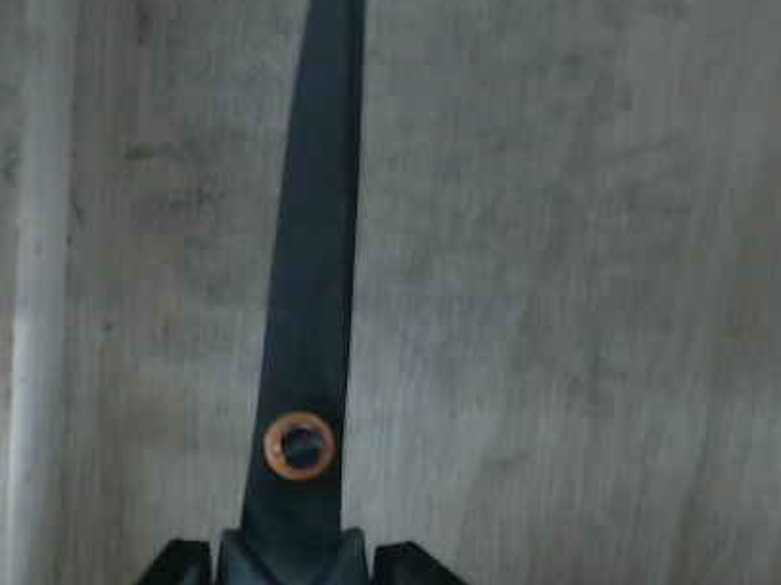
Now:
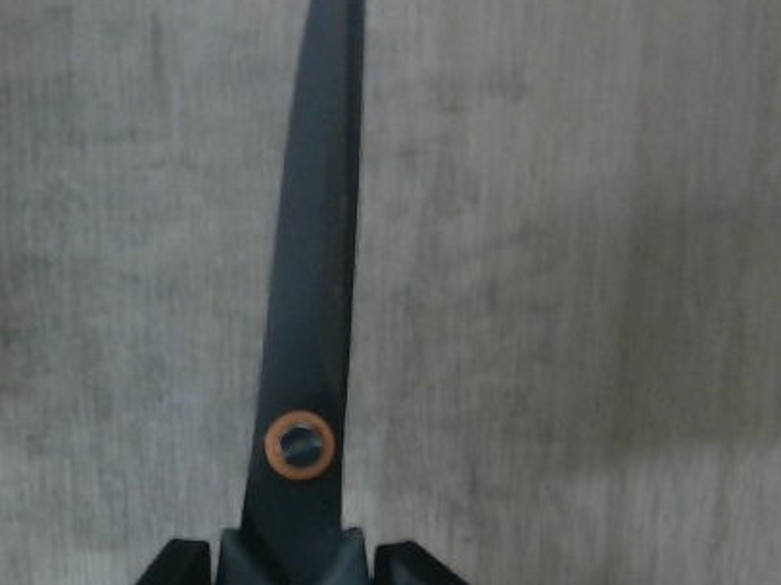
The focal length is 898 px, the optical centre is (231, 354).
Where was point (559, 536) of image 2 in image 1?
[667, 415]
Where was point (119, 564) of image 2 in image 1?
hidden
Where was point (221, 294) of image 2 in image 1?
[393, 174]
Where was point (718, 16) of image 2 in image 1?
out of view
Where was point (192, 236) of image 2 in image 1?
[374, 121]
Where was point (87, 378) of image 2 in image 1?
[266, 239]
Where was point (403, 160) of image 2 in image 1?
[568, 67]
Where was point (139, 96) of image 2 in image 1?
out of view
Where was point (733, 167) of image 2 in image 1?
out of view
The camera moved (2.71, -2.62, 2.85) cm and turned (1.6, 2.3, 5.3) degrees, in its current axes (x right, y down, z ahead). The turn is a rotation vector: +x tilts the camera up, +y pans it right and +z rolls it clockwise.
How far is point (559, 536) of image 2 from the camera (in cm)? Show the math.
In image 1: (667, 415)
Lens distortion: small
With the camera's turn undone = (667, 415) rotated by (-1.6, -2.3, -5.3) degrees = (629, 401)
Parallax in y = 401 - 536 = -135 px
Pixels from centre = 401 - 354 = 47 px
Depth = (focal length * move down - pixels from centre * move ahead) / parallax = (898 * (-2.62) - 47 * 2.85) / (-135) = (-2352.76 - 133.95) / (-135) = -2486.71 / (-135) = 18.4 cm
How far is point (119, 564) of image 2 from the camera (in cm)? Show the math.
In image 1: hidden, so can't triangulate
Estimated depth: about 19.0 cm
